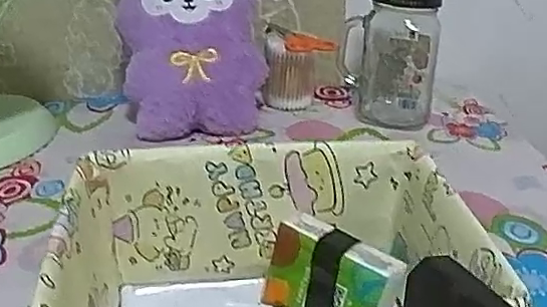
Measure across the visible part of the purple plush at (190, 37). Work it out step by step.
Real span: about 12.5 cm
Opposite edges: (128, 46), (255, 29)
Apparent span = sqrt((255 - 128)^2 + (46 - 29)^2) = 128 px
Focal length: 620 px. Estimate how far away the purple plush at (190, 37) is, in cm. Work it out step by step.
Distance from the camera = focal length * real span / apparent span = 620 * 12.5 / 128 = 60.5 cm
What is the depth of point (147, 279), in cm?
36.4
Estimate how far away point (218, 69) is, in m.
0.560
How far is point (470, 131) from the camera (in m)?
0.614
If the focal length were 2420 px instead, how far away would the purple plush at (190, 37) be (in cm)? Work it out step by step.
Distance from the camera = focal length * real span / apparent span = 2420 * 12.5 / 128 = 236.3 cm
